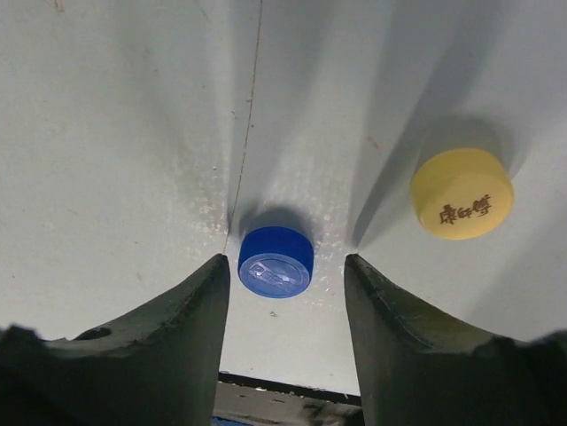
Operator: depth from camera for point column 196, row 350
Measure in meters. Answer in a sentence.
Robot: I'd estimate 0.097 m.
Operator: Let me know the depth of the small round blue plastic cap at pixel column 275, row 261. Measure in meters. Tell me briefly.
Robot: 0.140 m.
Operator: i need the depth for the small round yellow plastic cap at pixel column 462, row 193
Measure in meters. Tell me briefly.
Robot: About 0.116 m from the camera.
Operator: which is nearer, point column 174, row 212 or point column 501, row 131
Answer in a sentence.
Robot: Point column 501, row 131 sits closer.
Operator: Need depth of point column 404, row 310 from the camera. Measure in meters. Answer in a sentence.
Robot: Point column 404, row 310 sits about 0.088 m away.
